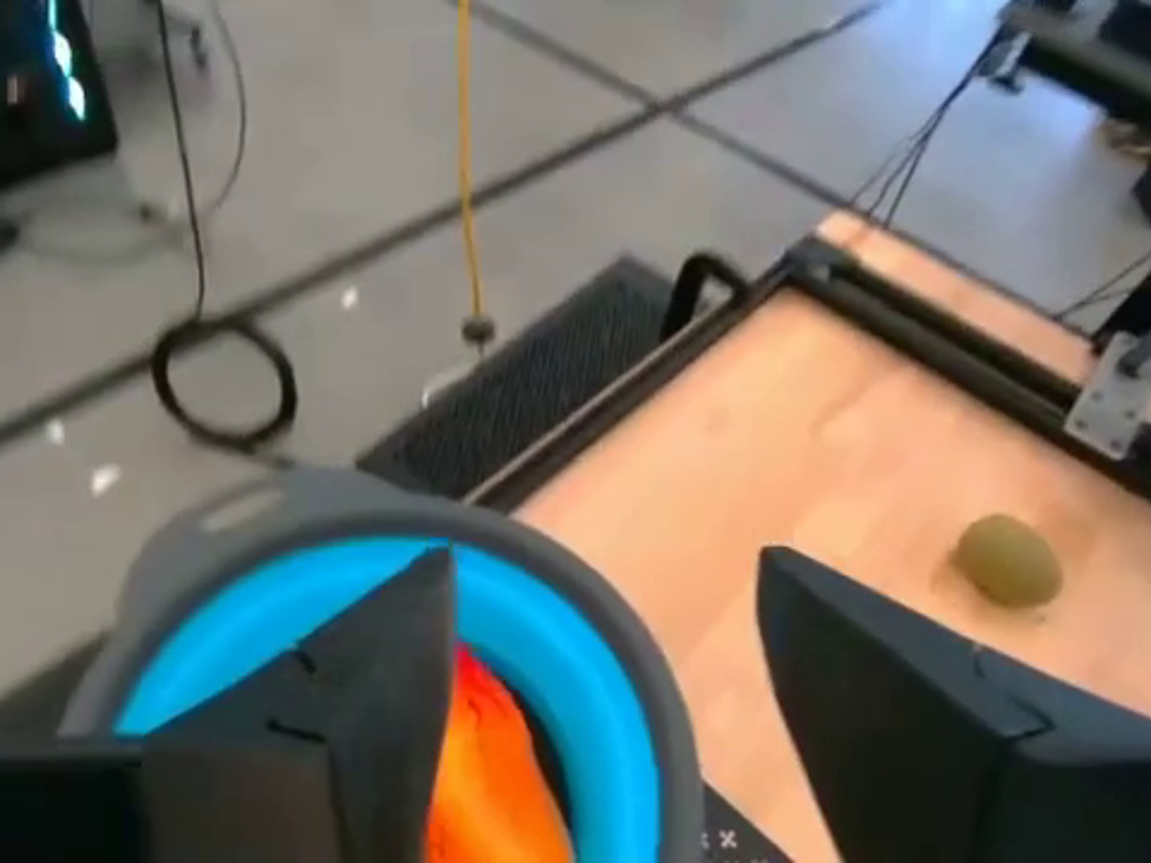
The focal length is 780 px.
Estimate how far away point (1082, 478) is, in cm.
66.5
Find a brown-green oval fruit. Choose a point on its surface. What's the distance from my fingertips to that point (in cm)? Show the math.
Where the fingertips would meet: at (603, 575), depth ≈ 11.0 cm
Brown-green oval fruit: at (1008, 562), depth ≈ 55.8 cm
Ahead = object depth − fingertip depth = 55.8 − 11.0 = 44.8 cm
Right of the fingertips ≈ 33.5 cm
Down from the fingertips ≈ 7.0 cm
Straight-line distance = √(ahead² + right² + down²) = √(44.8² + 33.5² + 7.0²) = 56.4 cm
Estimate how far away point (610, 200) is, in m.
2.395
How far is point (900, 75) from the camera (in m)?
3.240
